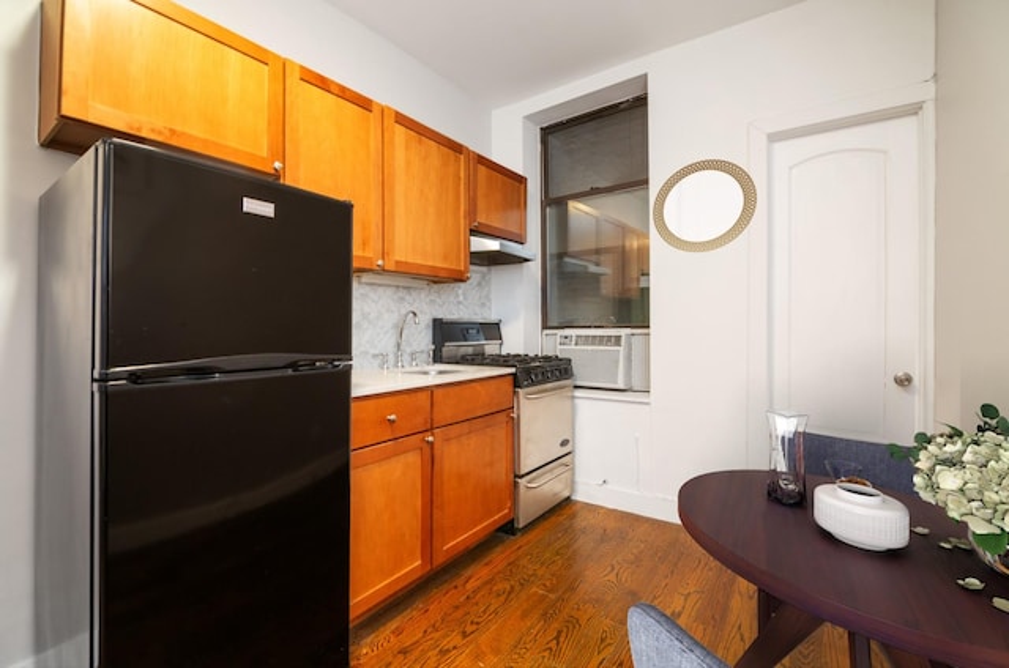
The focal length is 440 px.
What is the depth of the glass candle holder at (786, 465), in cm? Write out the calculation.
Edge pixels: (787, 413), (786, 505)
Real size ≈ 25.7 cm
Size in pixels = √((787 - 786)² + (505 - 413)²) = 92 px
Distance from the camera = focal length × real size / size in pixels = 440 × 25.7 / 92 = 122.9 cm
